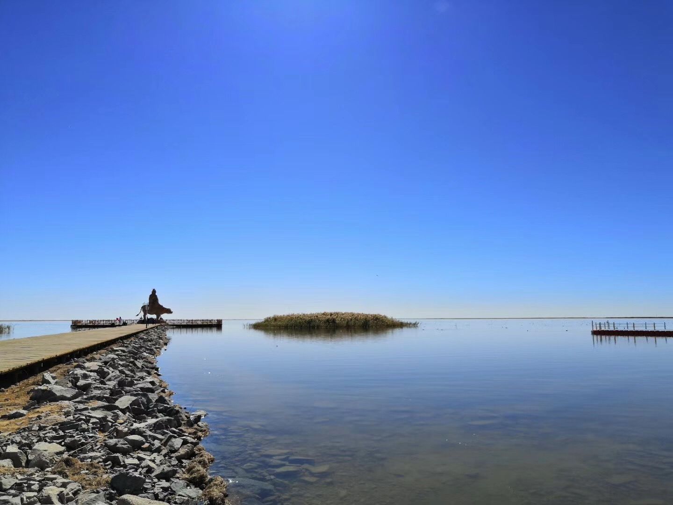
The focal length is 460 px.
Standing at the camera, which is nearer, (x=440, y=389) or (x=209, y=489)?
(x=209, y=489)

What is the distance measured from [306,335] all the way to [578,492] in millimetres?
55195

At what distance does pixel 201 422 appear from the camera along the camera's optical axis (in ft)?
44.1

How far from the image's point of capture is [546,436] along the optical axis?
11898 millimetres

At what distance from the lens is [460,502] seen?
7.86 m

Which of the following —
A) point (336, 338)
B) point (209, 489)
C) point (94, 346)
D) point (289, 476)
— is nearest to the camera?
point (209, 489)

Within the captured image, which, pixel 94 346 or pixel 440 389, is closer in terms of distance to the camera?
pixel 440 389

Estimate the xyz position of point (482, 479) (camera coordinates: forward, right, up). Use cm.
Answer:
(887, 278, -434)

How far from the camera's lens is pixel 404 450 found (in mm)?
10789

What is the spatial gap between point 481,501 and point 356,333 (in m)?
61.0

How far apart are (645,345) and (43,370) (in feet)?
186

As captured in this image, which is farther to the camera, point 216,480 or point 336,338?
point 336,338

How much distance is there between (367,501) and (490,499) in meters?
2.11

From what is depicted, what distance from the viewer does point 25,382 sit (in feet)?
45.7

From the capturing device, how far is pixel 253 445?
11.4 m

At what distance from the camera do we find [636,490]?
829 cm

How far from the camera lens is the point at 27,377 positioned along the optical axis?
14.6 meters

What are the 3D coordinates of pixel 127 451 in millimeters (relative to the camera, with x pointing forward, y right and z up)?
(8406, -3788, -3601)

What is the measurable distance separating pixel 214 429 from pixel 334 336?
46.6 meters

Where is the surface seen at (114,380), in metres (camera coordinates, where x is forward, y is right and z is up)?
(16.39, -7.85, -4.53)

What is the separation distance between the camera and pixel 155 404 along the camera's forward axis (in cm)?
1233

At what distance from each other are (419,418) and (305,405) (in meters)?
4.30

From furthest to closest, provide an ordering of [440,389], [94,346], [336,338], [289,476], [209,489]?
[336,338]
[94,346]
[440,389]
[289,476]
[209,489]
